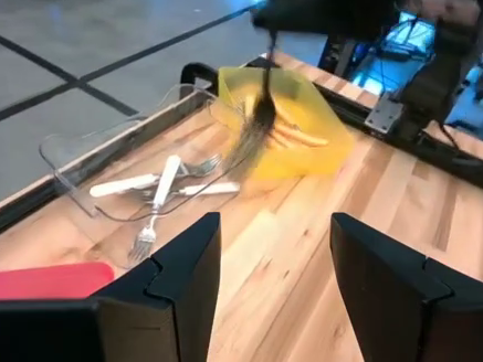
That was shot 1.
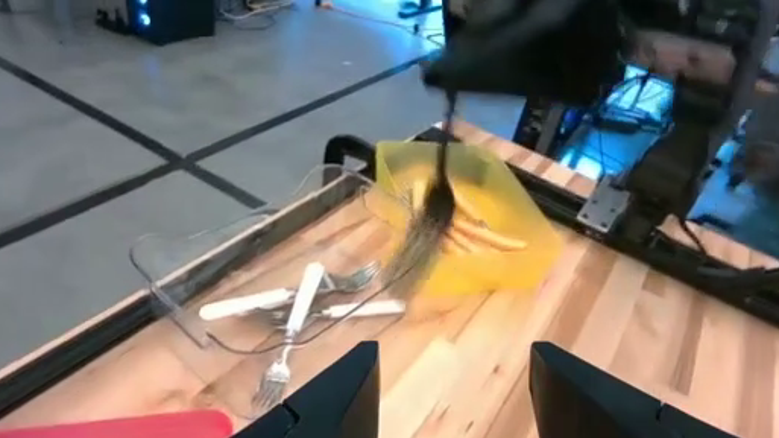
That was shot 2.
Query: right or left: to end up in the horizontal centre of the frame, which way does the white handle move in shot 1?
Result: right
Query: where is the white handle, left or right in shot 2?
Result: left
